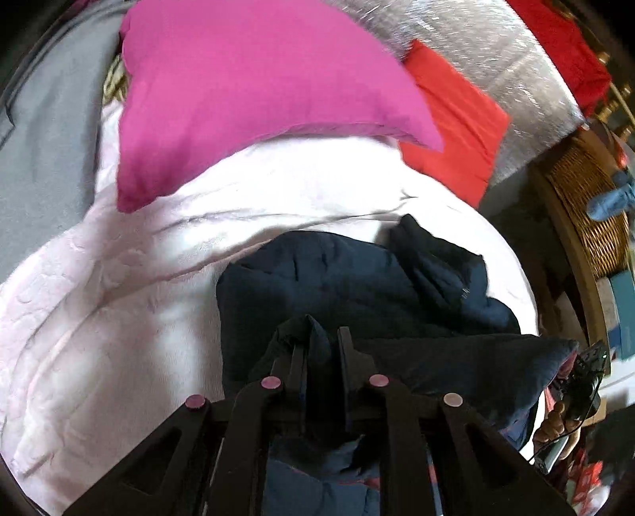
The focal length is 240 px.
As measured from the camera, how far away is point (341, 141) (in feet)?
0.819

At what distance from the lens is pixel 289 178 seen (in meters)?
0.243

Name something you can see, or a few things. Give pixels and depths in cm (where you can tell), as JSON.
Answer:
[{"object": "silver quilted panel", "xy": [496, 60]}, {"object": "navy jacket", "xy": [349, 278], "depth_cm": 20.2}, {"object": "magenta pillow", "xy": [246, 91], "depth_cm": 10.8}, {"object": "wicker basket", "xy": [587, 206]}, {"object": "pale pink bedspread", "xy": [91, 318]}]

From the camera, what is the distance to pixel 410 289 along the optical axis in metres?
0.233

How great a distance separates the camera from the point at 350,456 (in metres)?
0.085

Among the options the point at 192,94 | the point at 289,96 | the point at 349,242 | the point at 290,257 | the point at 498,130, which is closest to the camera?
the point at 192,94

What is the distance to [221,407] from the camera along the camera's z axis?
0.068 m

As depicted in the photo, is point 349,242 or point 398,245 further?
point 398,245

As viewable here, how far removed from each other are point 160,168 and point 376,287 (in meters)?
0.190

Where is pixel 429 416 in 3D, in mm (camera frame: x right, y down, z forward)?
(36, 46, 62)

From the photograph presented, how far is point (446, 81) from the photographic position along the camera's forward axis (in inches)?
15.79

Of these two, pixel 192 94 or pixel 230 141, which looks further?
pixel 230 141

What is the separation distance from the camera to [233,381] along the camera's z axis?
129 millimetres

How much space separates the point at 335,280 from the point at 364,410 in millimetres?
133

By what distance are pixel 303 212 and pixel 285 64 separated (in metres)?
0.159

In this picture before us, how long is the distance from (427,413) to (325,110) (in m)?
0.185

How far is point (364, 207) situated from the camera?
285 mm

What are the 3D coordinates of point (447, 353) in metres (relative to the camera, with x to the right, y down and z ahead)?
(0.092, 0.057, 0.147)
